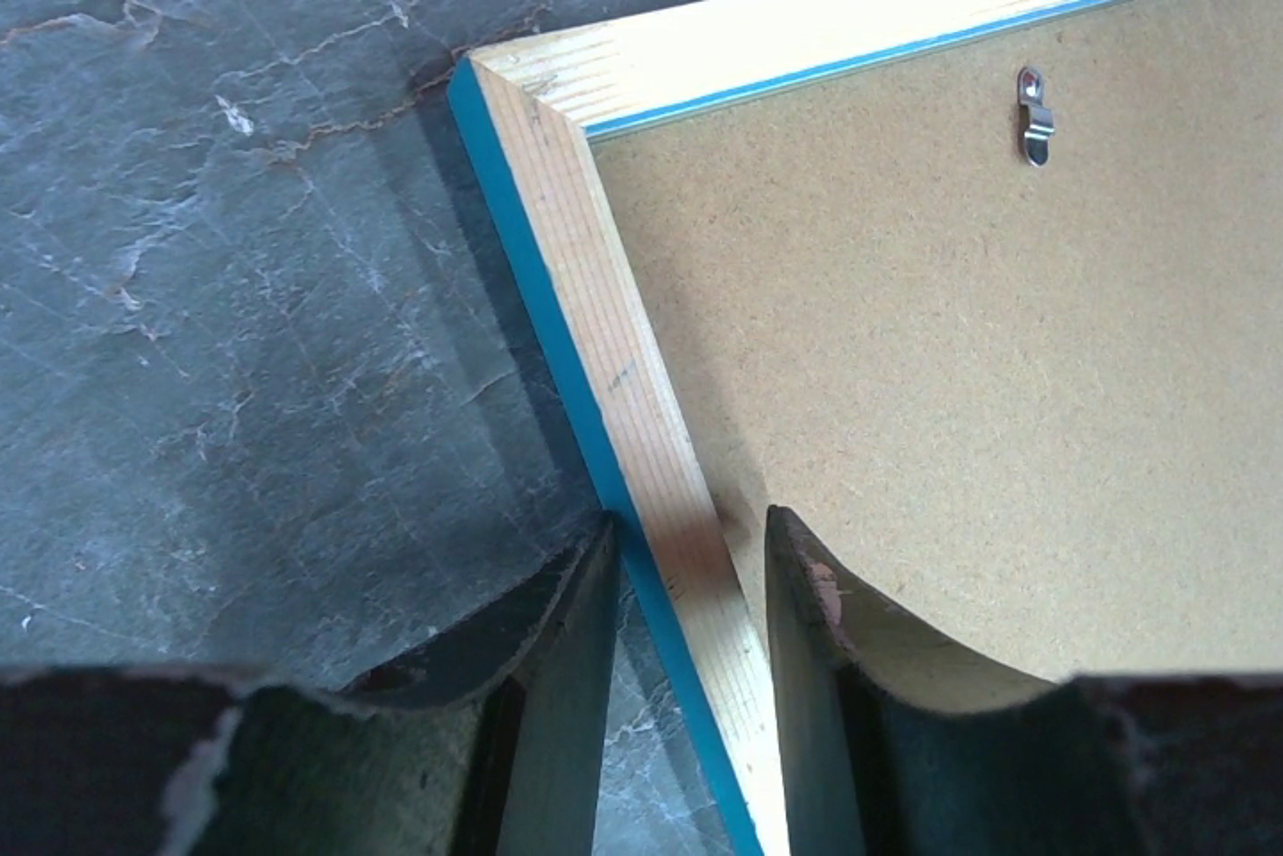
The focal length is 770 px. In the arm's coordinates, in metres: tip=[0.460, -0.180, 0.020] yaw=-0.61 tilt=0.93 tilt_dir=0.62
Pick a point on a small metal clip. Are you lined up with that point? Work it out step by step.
Small metal clip: at (1029, 81)
Going straight down, the gripper lands at: (688, 527)
Error right in the image ≈ 0.087 m
Error up in the image ≈ 0.100 m
Image right, in the arm's axes = (cos(yaw), sin(yaw)) = (cos(-0.61), sin(-0.61)) = (0.820, -0.573)
Image up, in the arm's axes = (-sin(yaw), cos(yaw)) = (0.573, 0.820)
Move = error right × image right + error up × image up = 0.087 × (0.820, -0.573) + 0.100 × (0.573, 0.820) = (0.129, 0.032) m
Goal = tip + move = (0.460, -0.180) + (0.129, 0.032) = (0.589, -0.148) m
Distance to move = √(0.129² + 0.032²) = 0.133 m
Lined up (within 0.02 m)? 0.133 ≥ 0.02, so no
